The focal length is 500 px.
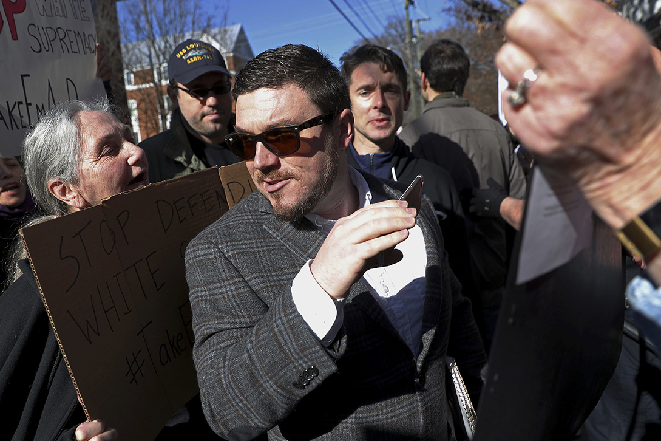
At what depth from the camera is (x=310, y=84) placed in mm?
1788

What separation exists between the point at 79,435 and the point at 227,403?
19.4 inches

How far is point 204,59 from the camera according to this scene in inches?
144

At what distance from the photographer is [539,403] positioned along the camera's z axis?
2.36 ft

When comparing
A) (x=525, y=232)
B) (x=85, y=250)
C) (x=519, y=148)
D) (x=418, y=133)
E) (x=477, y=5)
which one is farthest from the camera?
(x=477, y=5)

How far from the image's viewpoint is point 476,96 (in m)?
36.8

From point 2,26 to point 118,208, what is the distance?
1.49 m

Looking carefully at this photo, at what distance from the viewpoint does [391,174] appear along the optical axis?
120 inches

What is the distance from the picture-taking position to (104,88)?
3256 mm

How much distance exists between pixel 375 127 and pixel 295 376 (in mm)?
2104

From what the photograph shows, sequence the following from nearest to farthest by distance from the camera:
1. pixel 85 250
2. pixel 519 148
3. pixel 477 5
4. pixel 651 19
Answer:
pixel 85 250 → pixel 519 148 → pixel 477 5 → pixel 651 19

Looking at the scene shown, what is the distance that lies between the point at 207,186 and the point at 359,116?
1331 millimetres

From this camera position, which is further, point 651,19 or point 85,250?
point 651,19

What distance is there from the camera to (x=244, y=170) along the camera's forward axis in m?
2.44

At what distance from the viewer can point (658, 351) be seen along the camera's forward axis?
55 cm

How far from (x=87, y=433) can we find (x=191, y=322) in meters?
0.57

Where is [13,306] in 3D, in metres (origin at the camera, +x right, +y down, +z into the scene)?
(-1.09, 0.29, 1.72)

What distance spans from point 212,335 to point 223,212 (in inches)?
35.0

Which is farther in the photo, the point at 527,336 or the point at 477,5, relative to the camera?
the point at 477,5

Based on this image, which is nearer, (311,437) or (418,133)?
(311,437)

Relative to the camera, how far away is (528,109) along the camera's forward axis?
543 millimetres

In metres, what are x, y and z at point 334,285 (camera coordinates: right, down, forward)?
(0.01, 0.16, 1.24)

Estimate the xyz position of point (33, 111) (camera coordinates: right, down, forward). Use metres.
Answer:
(-1.54, -0.56, 2.57)
